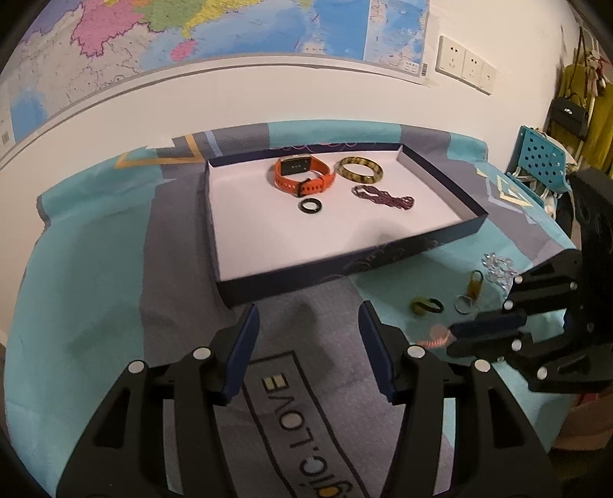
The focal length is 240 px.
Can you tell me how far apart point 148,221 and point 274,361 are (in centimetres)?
19.7

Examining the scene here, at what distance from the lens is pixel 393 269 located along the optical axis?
7.67 inches

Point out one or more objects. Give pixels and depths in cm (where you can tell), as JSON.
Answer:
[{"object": "box lid", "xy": [441, 239], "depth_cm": 20.7}, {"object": "orange watch", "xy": [302, 174]}]

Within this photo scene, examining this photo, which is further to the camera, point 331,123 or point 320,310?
point 331,123

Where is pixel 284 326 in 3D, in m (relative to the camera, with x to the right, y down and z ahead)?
(-0.016, 0.054, 0.153)

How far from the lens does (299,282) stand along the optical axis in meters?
0.17

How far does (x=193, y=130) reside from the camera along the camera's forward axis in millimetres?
285

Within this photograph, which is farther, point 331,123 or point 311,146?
point 331,123

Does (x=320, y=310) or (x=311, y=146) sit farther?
(x=311, y=146)

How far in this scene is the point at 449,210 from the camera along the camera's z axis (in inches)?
10.63

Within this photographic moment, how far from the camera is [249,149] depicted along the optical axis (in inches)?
12.59

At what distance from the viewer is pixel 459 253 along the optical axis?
0.705ft

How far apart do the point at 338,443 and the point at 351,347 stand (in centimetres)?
6.5

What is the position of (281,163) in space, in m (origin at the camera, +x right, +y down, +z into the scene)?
(-0.032, -0.100, 0.266)

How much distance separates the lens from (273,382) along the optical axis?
12.5 centimetres

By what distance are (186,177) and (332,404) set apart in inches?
11.70

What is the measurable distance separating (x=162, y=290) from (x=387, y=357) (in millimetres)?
167

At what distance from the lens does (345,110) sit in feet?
1.15
